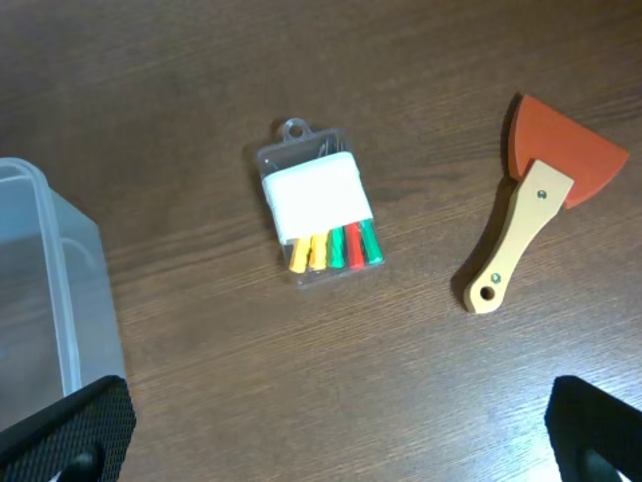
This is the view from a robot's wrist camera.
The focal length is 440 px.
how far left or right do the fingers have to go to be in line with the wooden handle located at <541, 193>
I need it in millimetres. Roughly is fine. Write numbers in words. Right one hundred fifty-eight millimetres.
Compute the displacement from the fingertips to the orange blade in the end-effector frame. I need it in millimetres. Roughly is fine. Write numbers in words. Right one hundred seventy-two millimetres; up one millimetre; forward two hundred eighty-one millimetres.
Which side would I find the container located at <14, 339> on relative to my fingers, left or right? Left.
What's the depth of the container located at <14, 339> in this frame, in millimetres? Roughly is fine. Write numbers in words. Three hundred twenty-three millimetres.
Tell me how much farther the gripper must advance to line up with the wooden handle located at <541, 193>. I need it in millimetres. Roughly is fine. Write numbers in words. Two hundred forty-seven millimetres.
